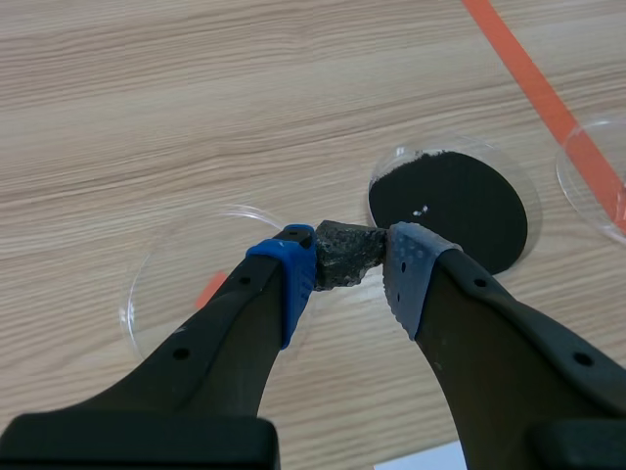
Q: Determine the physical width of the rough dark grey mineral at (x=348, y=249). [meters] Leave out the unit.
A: 0.026
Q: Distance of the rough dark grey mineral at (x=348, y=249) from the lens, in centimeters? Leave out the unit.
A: 14.6
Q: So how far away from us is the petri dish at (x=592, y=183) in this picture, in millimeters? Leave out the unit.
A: 222
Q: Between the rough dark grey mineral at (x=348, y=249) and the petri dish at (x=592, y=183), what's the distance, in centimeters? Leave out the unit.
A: 17.1
